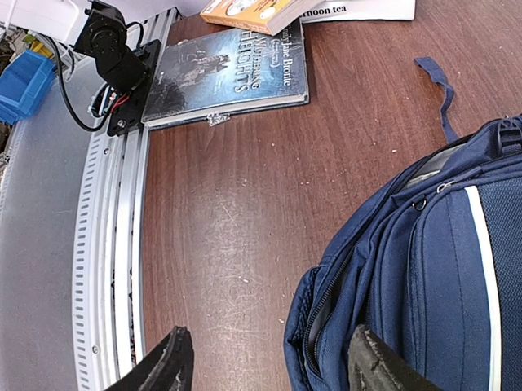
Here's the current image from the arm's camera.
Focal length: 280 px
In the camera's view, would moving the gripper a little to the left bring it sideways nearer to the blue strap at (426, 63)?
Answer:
no
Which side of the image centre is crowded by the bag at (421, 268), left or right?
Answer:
right
